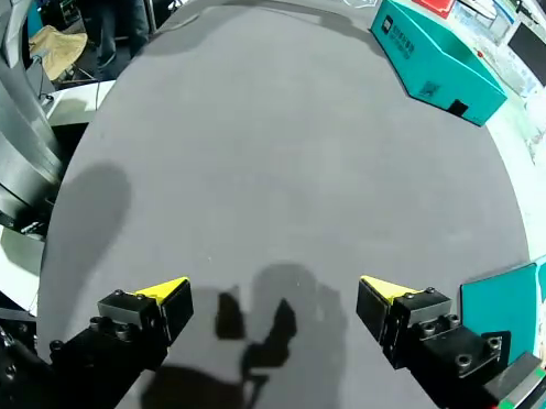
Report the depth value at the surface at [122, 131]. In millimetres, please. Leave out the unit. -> 294
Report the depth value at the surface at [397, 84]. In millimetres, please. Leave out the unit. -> 428
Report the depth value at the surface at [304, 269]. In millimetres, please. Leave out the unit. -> 250
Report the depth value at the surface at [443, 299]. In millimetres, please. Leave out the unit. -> 63
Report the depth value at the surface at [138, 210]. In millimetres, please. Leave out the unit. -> 252
